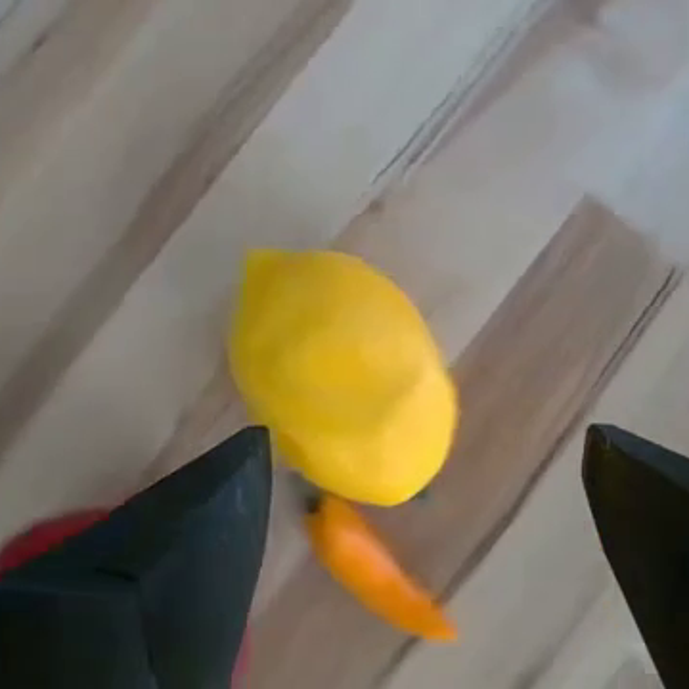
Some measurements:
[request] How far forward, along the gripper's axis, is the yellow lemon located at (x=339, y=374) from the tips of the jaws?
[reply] 2.9 cm
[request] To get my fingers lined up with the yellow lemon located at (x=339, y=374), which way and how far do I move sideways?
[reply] Left by 2.0 cm
